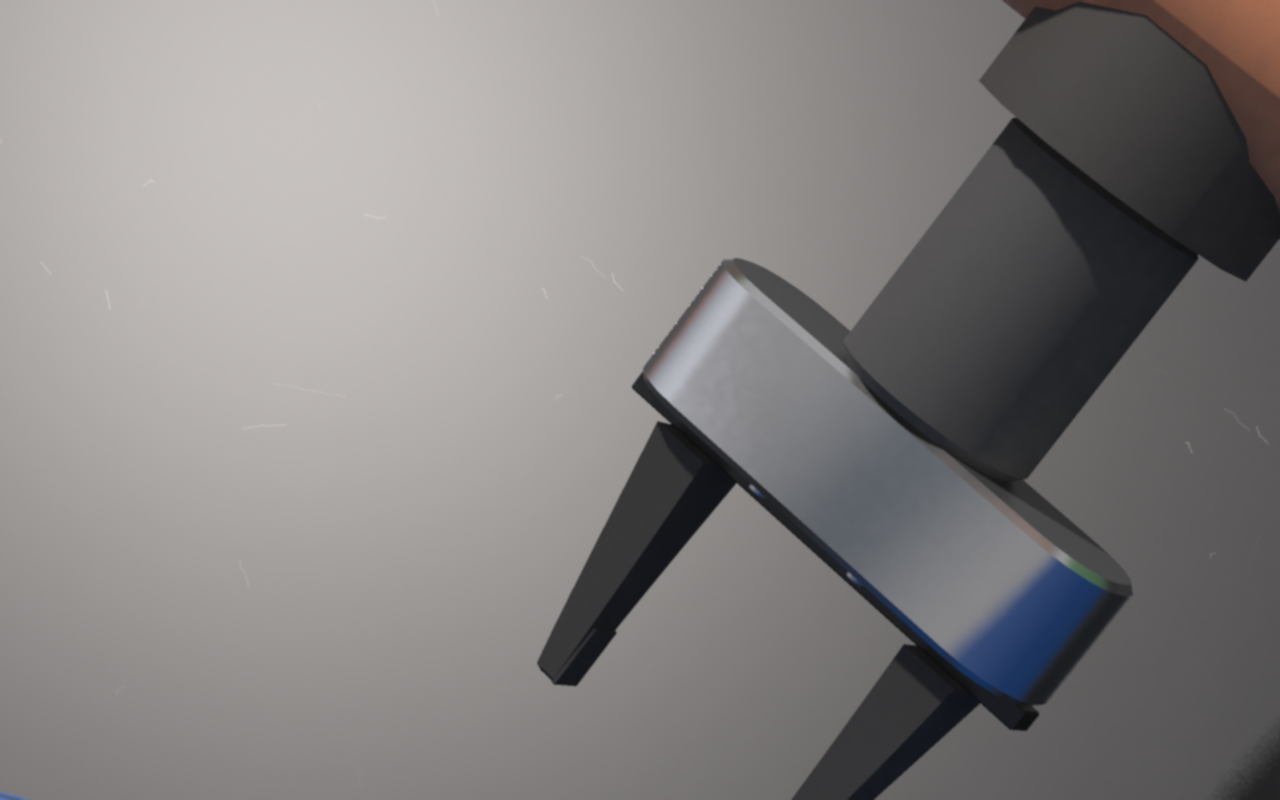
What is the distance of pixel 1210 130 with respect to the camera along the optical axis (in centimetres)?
80.8

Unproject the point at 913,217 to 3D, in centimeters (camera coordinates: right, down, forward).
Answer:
(8.7, -5.8, 112.5)

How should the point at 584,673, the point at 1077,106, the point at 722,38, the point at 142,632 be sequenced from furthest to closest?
the point at 722,38
the point at 142,632
the point at 584,673
the point at 1077,106

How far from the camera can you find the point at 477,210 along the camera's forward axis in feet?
3.694

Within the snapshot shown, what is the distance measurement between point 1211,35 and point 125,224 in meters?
0.439

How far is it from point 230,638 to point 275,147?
0.551 ft

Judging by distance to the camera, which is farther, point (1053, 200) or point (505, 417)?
point (505, 417)

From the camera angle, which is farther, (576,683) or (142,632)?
(142,632)

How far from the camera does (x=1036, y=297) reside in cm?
83.0

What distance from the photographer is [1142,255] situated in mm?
829

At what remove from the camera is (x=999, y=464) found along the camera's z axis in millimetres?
844

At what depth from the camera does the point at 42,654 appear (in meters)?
1.065

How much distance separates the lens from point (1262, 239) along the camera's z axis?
0.831 meters

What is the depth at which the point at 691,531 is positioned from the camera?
2.952 feet

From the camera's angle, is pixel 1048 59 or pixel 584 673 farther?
pixel 584 673

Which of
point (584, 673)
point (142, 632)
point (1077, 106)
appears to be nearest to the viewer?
point (1077, 106)

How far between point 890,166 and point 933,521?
1.027 ft

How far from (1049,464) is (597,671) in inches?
6.08

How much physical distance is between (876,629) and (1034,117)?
28.2 cm

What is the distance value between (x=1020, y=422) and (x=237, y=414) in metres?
0.335

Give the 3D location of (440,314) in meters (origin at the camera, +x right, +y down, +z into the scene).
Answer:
(-0.063, -0.027, 1.111)

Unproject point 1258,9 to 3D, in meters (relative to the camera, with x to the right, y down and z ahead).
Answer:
(0.138, -0.087, 0.790)

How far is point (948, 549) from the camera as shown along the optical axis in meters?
0.834
